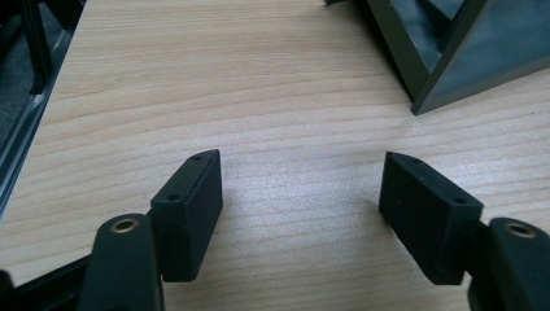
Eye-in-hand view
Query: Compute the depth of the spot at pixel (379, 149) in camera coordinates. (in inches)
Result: 4.8 in.
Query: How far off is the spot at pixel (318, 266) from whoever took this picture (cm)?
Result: 10.0 cm.
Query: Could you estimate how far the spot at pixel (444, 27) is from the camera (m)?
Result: 0.121 m.
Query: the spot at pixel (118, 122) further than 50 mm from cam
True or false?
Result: True.
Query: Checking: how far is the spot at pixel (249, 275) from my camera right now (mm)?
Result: 99 mm.
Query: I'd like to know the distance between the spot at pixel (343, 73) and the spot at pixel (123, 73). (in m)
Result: 0.112 m.
